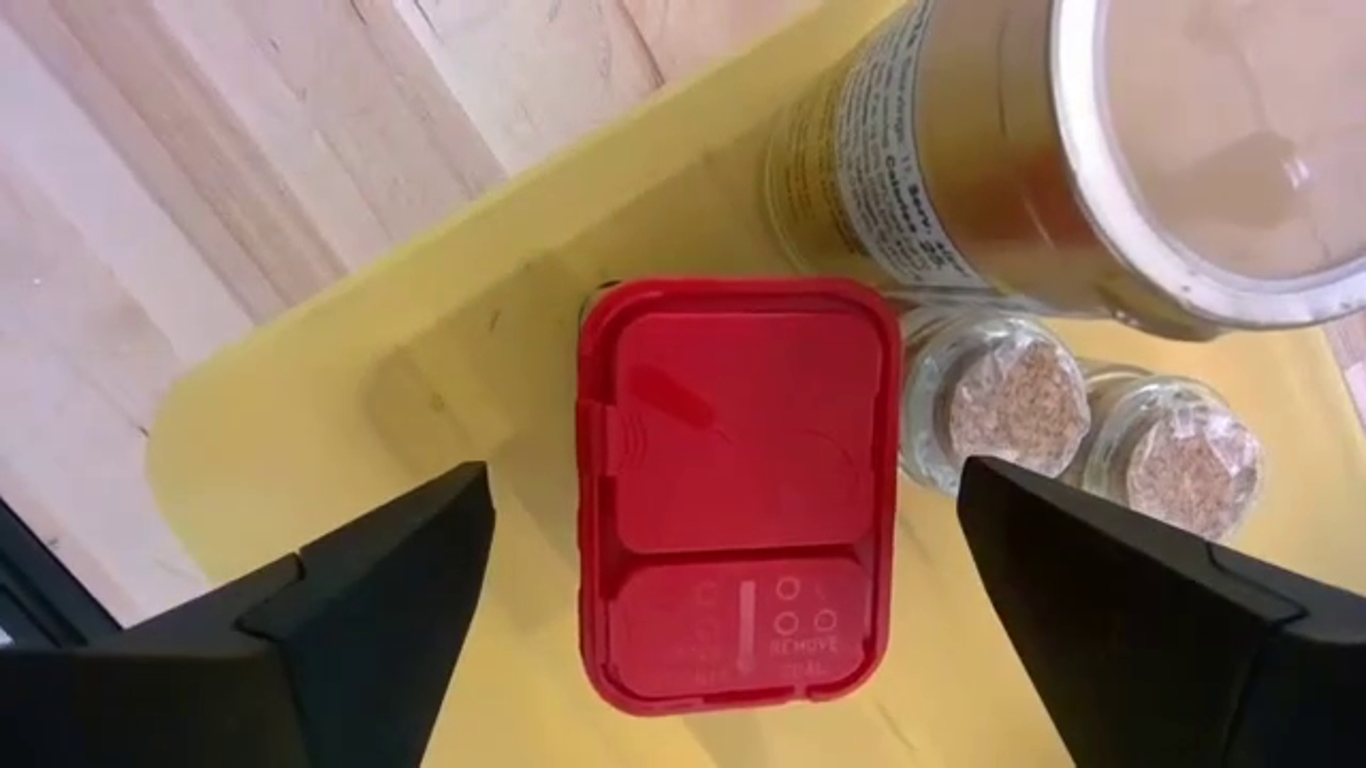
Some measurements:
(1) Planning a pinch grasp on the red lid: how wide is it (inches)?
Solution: 1.8 in
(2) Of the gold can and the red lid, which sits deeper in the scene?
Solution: The red lid
